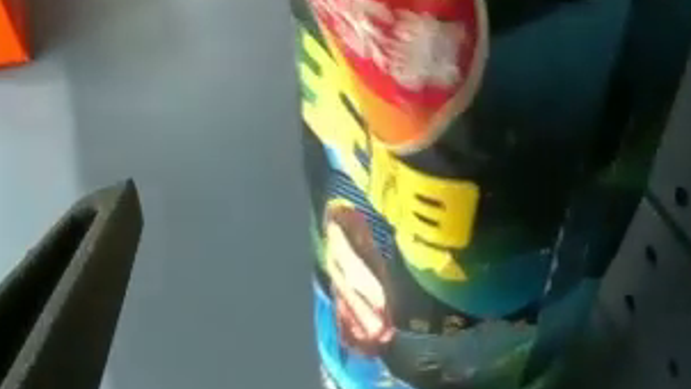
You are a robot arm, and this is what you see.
Looking from the camera, how much further away is the spot at (300, 328) than the spot at (493, 26)?
a) 185 mm
b) 373 mm
c) 92 mm
Answer:
a) 185 mm
Let me know the depth of the spot at (600, 85).
a) 133 mm
b) 92 mm
c) 64 mm
Answer:
b) 92 mm
Measure how far the spot at (280, 332) and the spot at (403, 129) are from each other.
a) 180 mm
b) 277 mm
Answer:
a) 180 mm
Give the depth of the spot at (639, 312) relative to the camera.
a) 134 mm
b) 233 mm
c) 77 mm
Answer:
b) 233 mm
The spot at (403, 129) and the spot at (232, 14): which of them is farther from the lens?
a) the spot at (403, 129)
b) the spot at (232, 14)
Answer:
b) the spot at (232, 14)
If I'm looking through this camera, how far away is the spot at (280, 332)?
a) 145 mm
b) 269 mm
Answer:
b) 269 mm
How far apart are the spot at (493, 26) and the spot at (300, 328) in real space, point to point?
a) 95 mm
b) 66 mm
c) 138 mm
d) 199 mm
Answer:
d) 199 mm
